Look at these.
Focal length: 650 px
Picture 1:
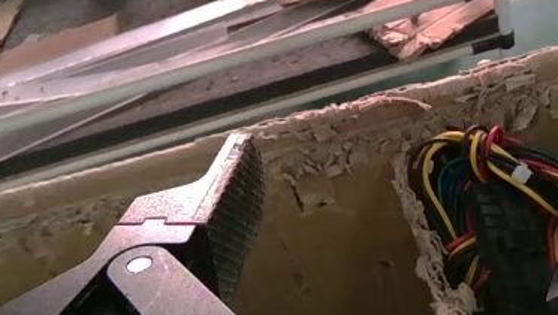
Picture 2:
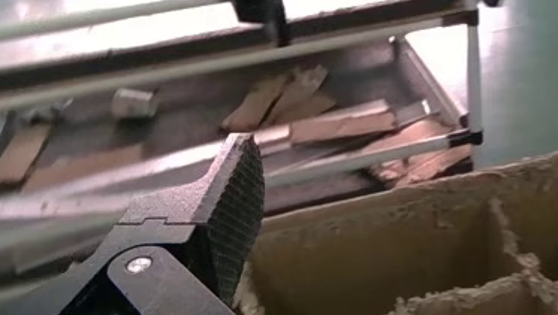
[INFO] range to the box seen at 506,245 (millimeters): 440
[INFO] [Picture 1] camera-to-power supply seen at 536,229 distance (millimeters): 202
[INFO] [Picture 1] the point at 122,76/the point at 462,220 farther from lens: point at 122,76
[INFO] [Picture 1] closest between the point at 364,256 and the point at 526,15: point at 364,256
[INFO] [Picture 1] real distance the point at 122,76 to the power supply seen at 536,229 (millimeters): 1126
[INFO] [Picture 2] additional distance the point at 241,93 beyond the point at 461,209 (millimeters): 1337
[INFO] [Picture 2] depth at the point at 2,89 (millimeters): 1182
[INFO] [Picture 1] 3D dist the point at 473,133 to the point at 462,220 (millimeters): 31
